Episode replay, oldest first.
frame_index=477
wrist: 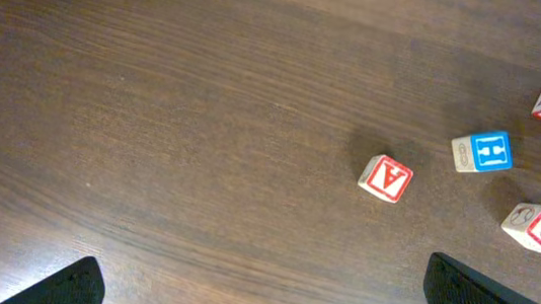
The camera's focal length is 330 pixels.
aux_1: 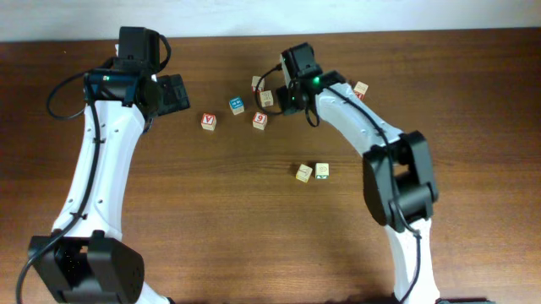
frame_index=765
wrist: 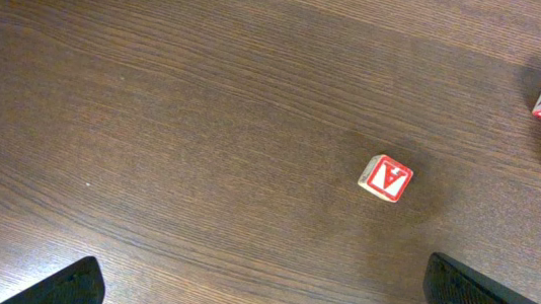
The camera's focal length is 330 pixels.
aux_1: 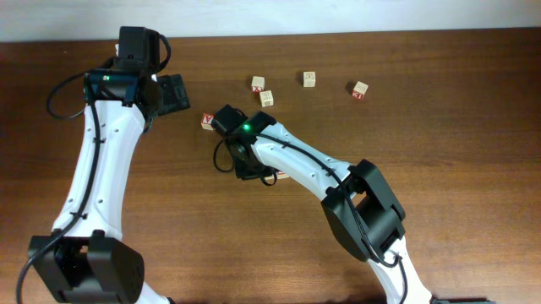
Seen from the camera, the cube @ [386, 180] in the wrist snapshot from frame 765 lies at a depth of 27 cm.
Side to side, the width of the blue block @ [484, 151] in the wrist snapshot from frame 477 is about 3 cm.
